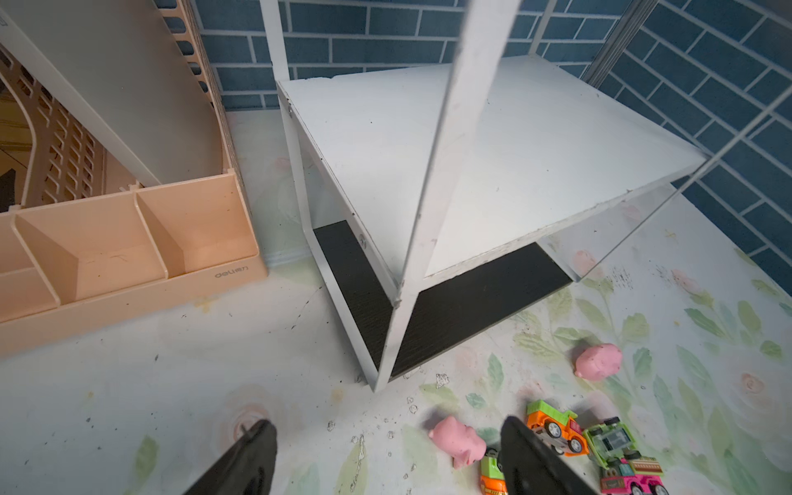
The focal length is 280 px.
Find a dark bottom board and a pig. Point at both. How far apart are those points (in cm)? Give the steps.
Dark bottom board: at (460, 306), depth ≈ 32.5 cm
Pig: at (452, 435), depth ≈ 24.6 cm
Difference in the image plane ≈ 10.0 cm
Depth difference = 32.5 − 24.6 = 7.9 cm
Total distance = √(difference in the image plane² + depth difference²) = √(10.0² + 7.9²) = 12.7 cm
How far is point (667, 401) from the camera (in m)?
0.32
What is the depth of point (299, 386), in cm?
26.9
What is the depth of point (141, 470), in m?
0.22
